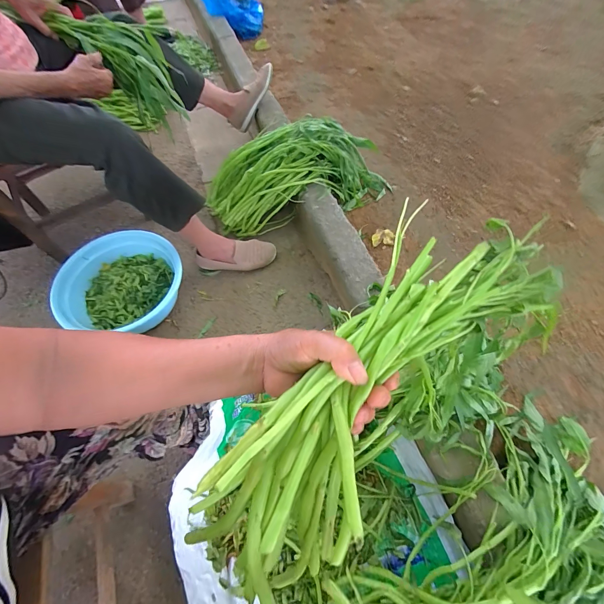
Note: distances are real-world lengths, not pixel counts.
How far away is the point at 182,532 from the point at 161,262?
25.26 inches

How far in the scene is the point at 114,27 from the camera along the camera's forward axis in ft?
2.192

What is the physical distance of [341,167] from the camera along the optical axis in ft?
2.968

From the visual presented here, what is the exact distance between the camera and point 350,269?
2.535 feet

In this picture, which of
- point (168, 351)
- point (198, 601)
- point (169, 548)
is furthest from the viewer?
point (169, 548)

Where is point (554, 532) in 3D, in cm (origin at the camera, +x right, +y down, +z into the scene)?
(34.9, 32.0, 43.5)

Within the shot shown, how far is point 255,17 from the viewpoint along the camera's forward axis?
5.128 feet

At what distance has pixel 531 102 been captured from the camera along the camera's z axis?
1.270m

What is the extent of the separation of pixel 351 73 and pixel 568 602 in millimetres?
1773

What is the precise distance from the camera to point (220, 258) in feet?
2.881

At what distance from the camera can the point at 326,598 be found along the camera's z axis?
54.5 cm

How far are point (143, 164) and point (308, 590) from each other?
825mm

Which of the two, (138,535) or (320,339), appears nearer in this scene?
(320,339)

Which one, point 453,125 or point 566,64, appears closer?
point 453,125

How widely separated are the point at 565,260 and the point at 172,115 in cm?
139.4

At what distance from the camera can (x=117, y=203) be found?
100.2 centimetres

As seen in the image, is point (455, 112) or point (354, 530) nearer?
point (354, 530)

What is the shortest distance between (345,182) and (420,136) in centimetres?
49.6

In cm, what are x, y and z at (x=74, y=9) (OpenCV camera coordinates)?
(-50.5, -64.8, 69.6)

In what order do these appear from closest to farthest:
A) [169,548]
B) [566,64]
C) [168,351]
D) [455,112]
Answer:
1. [168,351]
2. [169,548]
3. [455,112]
4. [566,64]

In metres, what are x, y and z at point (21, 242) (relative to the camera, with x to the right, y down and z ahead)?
(-0.731, -0.155, 0.819)

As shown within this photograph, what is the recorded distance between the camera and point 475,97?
4.240 ft

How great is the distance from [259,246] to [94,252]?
0.437m
